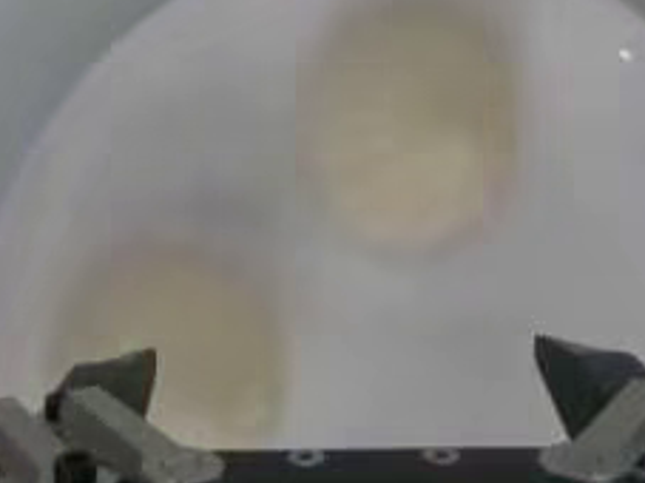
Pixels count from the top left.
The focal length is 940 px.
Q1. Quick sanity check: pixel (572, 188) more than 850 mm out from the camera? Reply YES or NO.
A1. NO

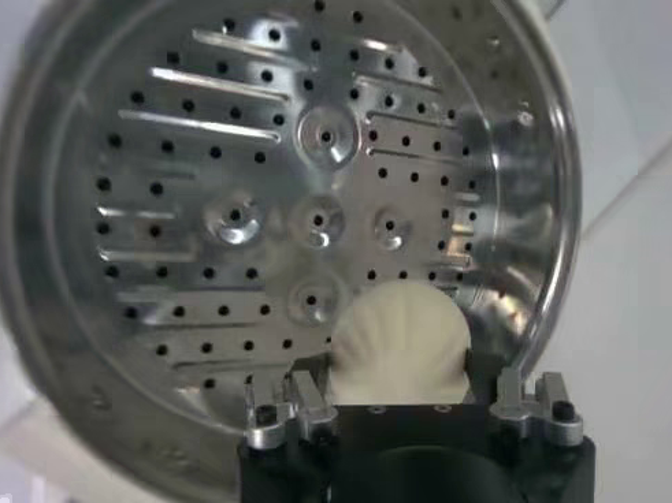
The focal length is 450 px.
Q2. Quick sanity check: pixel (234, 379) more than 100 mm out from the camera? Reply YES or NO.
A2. YES

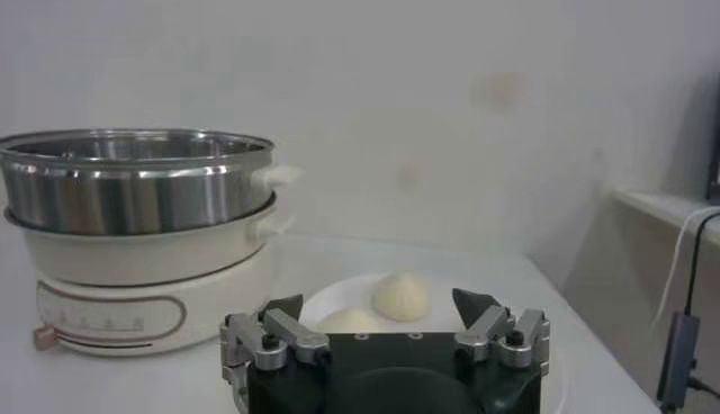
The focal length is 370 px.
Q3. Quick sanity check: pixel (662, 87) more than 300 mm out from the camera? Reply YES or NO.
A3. YES

